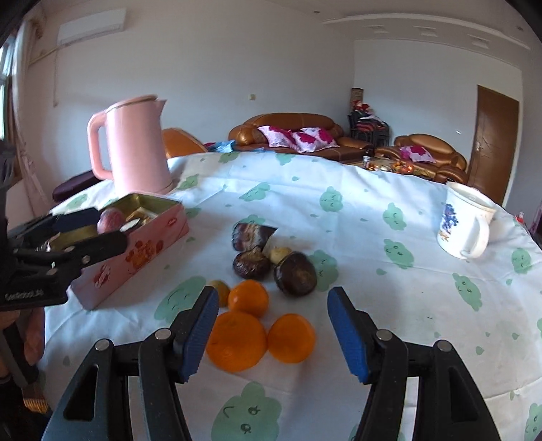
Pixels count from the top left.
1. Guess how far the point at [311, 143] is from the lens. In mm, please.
2671 millimetres
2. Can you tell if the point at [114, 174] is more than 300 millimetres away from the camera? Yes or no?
yes
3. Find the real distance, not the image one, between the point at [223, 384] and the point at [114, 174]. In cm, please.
47 centimetres
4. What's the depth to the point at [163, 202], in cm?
32 centimetres
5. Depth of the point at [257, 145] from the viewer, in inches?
95 inches
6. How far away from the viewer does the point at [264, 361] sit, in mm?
146 millimetres
